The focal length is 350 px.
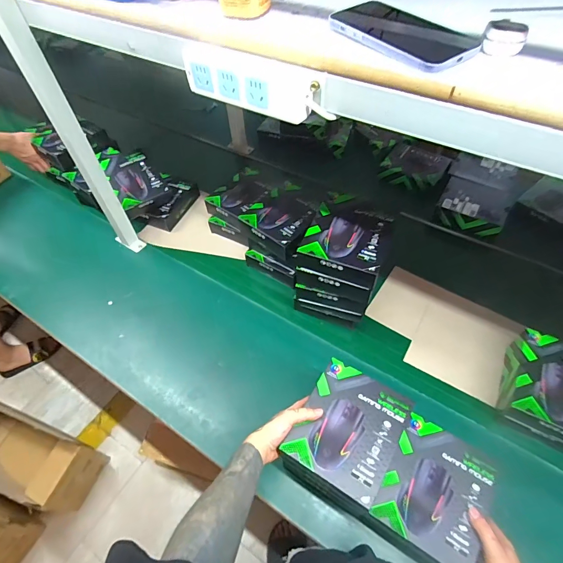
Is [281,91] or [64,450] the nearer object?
[281,91]

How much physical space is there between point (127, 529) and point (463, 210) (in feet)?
5.024

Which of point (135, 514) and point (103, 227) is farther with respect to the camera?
point (135, 514)

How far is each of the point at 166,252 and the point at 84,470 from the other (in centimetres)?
81.7

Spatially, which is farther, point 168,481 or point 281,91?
point 168,481

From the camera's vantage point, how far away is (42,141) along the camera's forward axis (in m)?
1.093

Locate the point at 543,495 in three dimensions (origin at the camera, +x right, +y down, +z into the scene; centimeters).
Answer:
(48.2, 39.4, 65.3)

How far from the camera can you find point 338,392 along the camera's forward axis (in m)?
0.607

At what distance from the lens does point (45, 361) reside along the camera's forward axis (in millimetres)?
1561

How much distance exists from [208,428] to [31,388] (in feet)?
3.947

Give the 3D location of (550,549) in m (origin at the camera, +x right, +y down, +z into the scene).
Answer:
(0.478, 0.476, 0.630)

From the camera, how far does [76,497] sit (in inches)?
46.44

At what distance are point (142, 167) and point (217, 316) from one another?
0.514m

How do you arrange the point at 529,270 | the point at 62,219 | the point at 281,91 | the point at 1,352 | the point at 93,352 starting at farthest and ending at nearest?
the point at 1,352
the point at 62,219
the point at 529,270
the point at 93,352
the point at 281,91

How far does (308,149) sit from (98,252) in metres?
0.749

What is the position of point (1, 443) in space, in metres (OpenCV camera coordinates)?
(-1.006, 0.583, 1.276)

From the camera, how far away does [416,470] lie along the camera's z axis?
583mm

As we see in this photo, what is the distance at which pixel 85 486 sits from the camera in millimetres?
1219

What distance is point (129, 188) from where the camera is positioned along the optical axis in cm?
100.3

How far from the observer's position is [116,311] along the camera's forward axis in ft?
2.980

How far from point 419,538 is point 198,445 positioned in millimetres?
427

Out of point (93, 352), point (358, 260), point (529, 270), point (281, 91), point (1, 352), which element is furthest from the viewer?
point (1, 352)

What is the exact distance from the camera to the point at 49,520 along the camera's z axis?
124.0cm
